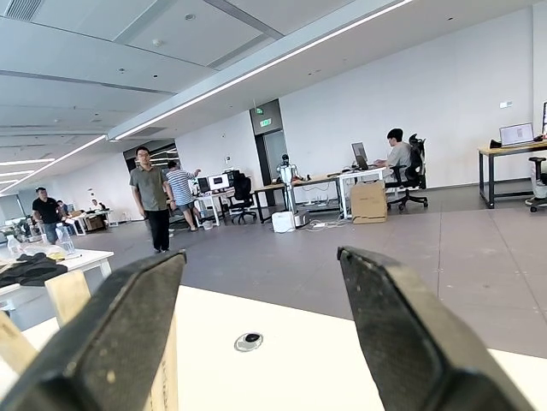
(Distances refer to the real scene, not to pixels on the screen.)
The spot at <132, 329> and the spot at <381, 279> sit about 65 millimeters from each other.
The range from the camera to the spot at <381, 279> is 69 millimeters.
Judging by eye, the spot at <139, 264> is 75 millimeters from the camera.
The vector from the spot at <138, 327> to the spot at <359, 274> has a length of 64 millimeters.
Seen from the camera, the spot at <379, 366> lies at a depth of 73 millimeters.
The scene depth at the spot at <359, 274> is 80 millimeters.
